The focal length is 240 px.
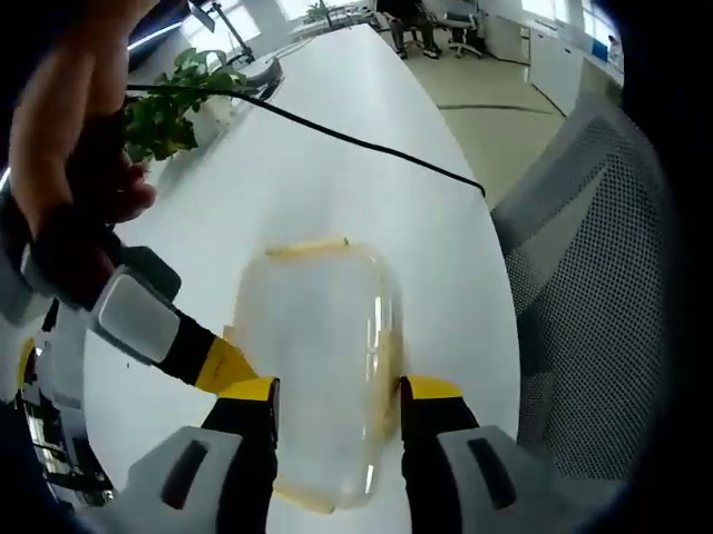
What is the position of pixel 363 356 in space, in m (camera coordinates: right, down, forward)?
(0.010, 0.074, 0.191)

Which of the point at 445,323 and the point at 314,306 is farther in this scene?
the point at 314,306

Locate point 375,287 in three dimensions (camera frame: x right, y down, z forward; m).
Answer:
(0.022, 0.017, 0.213)

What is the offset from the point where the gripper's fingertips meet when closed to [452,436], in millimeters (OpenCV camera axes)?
(34, 2, -69)

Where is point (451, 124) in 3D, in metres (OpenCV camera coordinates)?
(0.723, -1.048, 1.352)

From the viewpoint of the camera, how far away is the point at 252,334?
0.751 ft

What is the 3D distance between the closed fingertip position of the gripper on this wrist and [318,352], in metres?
0.087

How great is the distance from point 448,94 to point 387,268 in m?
2.165

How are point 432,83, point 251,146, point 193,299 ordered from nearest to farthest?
1. point 193,299
2. point 251,146
3. point 432,83

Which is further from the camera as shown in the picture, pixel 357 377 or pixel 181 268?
pixel 181 268

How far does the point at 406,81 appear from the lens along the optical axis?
35.7cm

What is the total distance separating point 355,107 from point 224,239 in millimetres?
313

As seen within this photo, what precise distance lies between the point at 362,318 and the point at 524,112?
225.2 cm

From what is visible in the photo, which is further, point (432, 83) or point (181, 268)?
point (432, 83)

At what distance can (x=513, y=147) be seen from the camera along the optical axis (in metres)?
1.148

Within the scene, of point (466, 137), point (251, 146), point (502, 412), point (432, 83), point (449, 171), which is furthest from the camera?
point (432, 83)

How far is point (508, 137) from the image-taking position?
3.897 feet

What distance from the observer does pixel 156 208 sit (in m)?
0.455

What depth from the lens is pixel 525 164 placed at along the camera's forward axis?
1084 mm

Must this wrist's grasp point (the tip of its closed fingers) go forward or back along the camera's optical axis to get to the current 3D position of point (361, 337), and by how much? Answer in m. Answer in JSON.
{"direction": "forward", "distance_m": 0.074}

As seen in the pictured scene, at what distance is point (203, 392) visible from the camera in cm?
21.7

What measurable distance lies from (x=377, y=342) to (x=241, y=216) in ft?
0.834

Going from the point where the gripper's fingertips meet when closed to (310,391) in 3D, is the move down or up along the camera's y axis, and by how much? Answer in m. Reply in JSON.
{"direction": "down", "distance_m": 0.059}

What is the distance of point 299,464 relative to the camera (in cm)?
16.2

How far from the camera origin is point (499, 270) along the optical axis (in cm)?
18.6

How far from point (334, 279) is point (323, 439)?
0.504 ft

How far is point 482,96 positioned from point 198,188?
224.7cm
